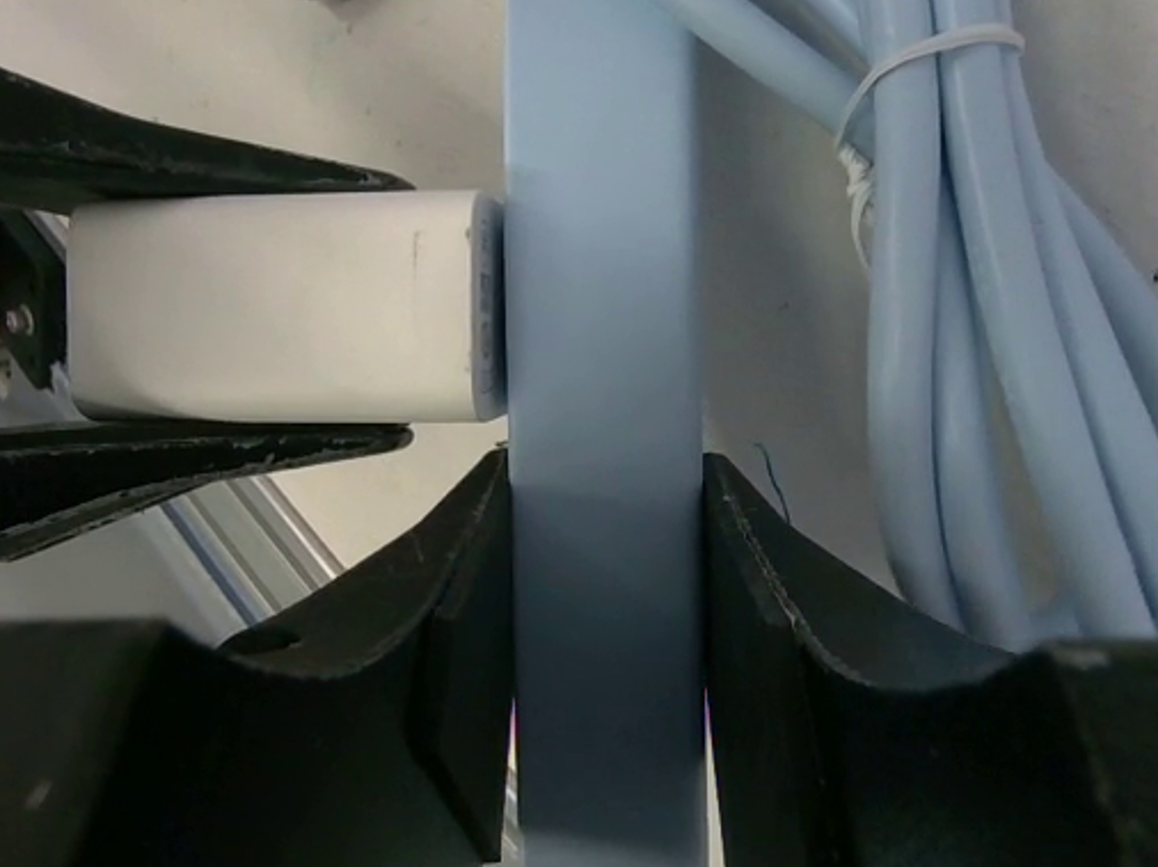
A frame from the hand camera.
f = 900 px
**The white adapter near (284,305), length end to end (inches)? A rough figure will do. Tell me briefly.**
2 inches end to end.

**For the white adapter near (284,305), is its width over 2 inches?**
No

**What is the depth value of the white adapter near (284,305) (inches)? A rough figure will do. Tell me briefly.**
Roughly 5 inches.

